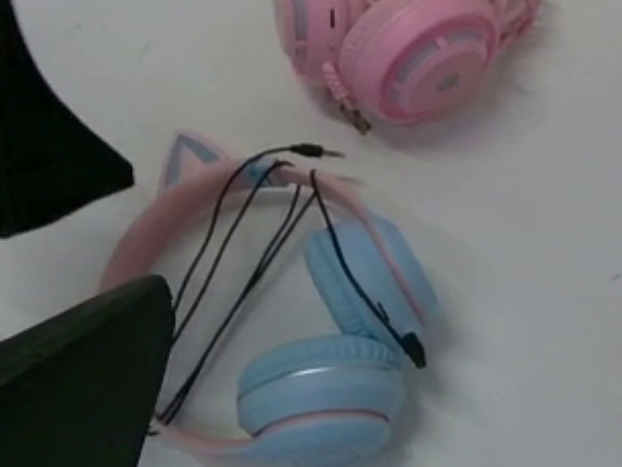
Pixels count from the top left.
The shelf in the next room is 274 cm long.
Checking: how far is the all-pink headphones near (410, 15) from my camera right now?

~18.1 in

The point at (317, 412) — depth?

~15.7 in

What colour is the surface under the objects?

The surface is white.

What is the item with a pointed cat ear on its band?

A pair of headphones

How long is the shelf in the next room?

The shelf in the next room is 274 cm long.

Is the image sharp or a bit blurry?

The image is a bit blurry.

